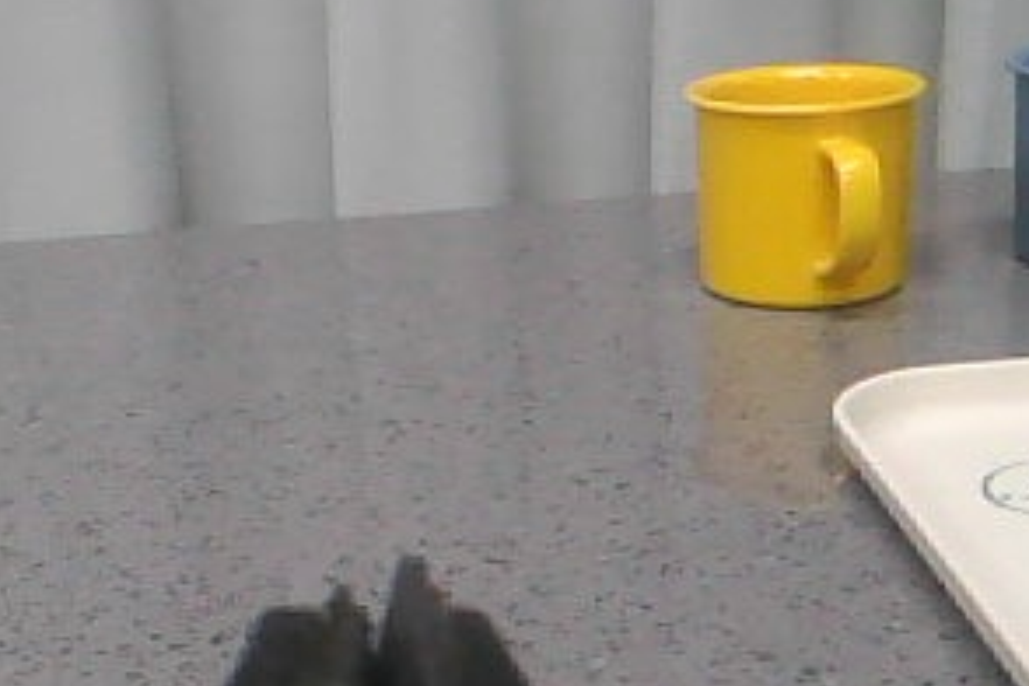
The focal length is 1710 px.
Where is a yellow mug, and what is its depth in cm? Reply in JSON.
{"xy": [803, 141], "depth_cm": 53.2}
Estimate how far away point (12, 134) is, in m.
0.709
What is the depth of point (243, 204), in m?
0.732
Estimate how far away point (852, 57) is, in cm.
71.9
